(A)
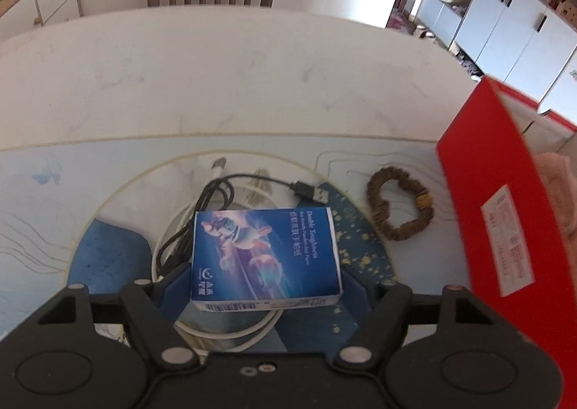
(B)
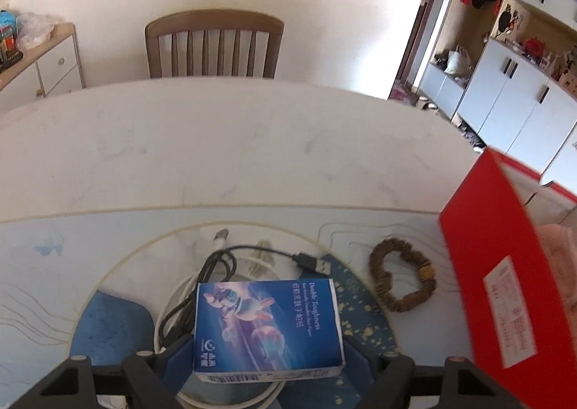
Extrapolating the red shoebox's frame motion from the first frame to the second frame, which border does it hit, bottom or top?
bottom
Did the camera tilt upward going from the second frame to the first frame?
no
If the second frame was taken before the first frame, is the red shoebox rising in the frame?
yes
